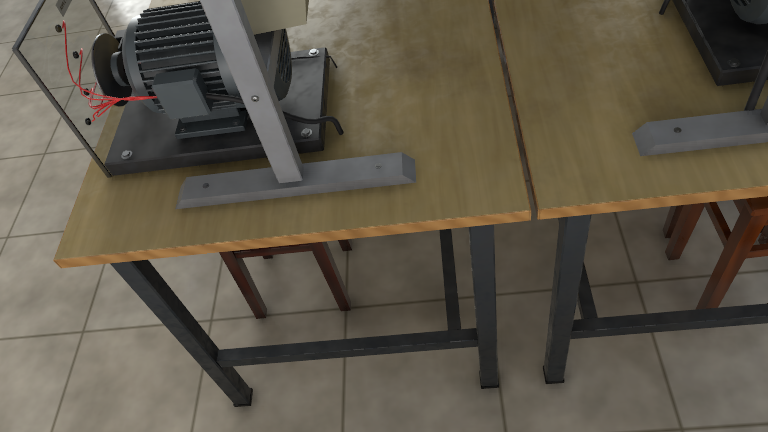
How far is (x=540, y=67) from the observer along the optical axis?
3.839 feet

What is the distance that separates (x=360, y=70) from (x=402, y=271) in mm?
750

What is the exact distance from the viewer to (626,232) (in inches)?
70.97

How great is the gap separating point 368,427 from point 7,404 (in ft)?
3.400

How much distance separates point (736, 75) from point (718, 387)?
0.810 metres

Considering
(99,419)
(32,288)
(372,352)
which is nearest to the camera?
(372,352)

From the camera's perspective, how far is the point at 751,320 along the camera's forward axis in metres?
1.338

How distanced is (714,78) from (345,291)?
1044 millimetres

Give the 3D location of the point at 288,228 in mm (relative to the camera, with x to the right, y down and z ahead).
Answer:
(-155, 20, 1024)

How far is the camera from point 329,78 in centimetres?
124.5

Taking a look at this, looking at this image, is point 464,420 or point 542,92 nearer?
point 542,92

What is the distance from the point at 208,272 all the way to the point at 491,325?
38.85 inches

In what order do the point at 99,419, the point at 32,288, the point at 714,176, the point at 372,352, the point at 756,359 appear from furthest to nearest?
1. the point at 32,288
2. the point at 99,419
3. the point at 756,359
4. the point at 372,352
5. the point at 714,176

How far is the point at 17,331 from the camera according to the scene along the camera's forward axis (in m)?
1.917

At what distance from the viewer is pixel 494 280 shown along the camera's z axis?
3.908 ft

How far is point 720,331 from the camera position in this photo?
5.189 feet

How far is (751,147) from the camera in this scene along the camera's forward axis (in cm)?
98.2

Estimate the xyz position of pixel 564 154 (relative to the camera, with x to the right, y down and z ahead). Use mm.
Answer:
(296, -101, 1031)

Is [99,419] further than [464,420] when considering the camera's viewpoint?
Yes

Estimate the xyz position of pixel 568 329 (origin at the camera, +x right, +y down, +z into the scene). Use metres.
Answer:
(0.395, 0.243, 1.346)

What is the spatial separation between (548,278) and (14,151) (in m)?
2.070

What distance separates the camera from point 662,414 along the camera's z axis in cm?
148.0

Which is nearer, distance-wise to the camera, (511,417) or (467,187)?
(467,187)
